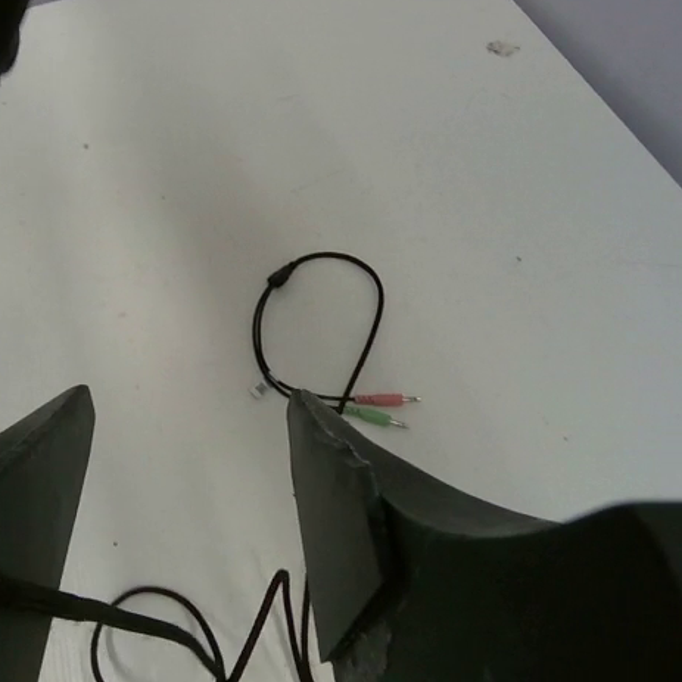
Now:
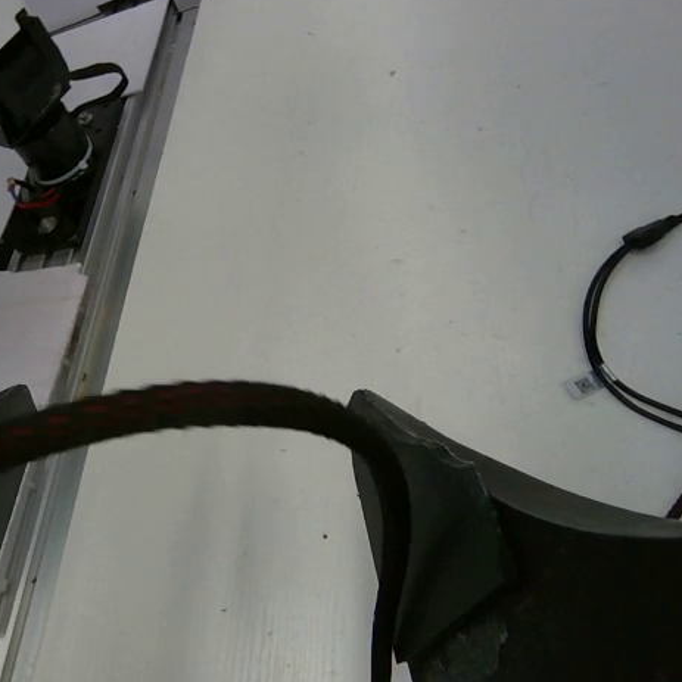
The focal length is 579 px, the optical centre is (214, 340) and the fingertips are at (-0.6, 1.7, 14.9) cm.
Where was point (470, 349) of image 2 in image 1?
[186, 377]
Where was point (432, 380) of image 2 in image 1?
[165, 406]
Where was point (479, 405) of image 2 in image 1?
[200, 417]
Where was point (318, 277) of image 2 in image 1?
[61, 336]
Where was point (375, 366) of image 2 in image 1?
[122, 402]
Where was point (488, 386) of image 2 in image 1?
[203, 402]
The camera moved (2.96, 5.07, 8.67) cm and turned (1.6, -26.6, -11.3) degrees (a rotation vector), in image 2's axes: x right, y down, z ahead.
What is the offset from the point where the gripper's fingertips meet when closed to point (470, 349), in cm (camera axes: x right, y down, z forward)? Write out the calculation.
Same point in image 1: (186, 377)
Lens distortion: small
Without the rotation = (186, 377) rotated by (-1.6, 26.6, 11.3) degrees = (459, 419)
Disparity in y = 419 − 349 = 70 px
Pixels from centre = 419 − 340 = 79 px
Depth = (focal length × move down − pixels from centre × move ahead) ÷ disparity = (579 × 5.07 − 79 × 8.67) ÷ 70 = (2935.53 − 684.93) ÷ 70 = 2250.6 ÷ 70 = 32.2 cm
Right of the camera = (x − centre x) × depth ÷ focal length = (470 − 214) × 32.2 ÷ 579 = 14.2 cm
Down from the camera = (y − centre y) × depth ÷ focal length = (349 − 340) × 32.2 ÷ 579 = 0.5 cm
From the fingertips = (right, down, depth) − fingertips = (14.2, 0.5, 32.2) − (-0.6, 1.7, 14.9) = (14.8, -1.2, 17.3) cm
Between the fingers? no
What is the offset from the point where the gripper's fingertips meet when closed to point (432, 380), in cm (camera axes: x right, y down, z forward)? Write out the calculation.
Same point in image 1: (165, 406)
Lens distortion: small
Without the rotation = (165, 406) rotated by (-1.6, 26.6, 11.3) degrees = (428, 444)
Disparity in y = 444 − 380 = 64 px
Pixels from centre = 444 − 340 = 104 px
Depth = (focal length × move down − pixels from centre × move ahead) ÷ disparity = (579 × 5.07 − 104 × 8.67) ÷ 64 = (2935.53 − 901.68) ÷ 64 = 2033.85 ÷ 64 = 31.8 cm
Right of the camera = (x − centre x) × depth ÷ focal length = (432 − 214) × 31.8 ÷ 579 = 12.0 cm
Down from the camera = (y − centre y) × depth ÷ focal length = (380 − 340) × 31.8 ÷ 579 = 2.2 cm
From the fingertips = (right, down, depth) − fingertips = (12.0, 2.2, 31.8) − (-0.6, 1.7, 14.9) = (12.6, 0.5, 16.9) cm
Between the fingers? no
